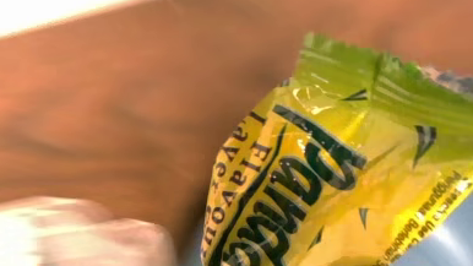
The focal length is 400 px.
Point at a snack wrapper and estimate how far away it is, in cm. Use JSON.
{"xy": [370, 144], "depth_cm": 7.0}
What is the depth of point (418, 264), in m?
0.240
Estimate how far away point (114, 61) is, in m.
0.312
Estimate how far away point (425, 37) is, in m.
0.291
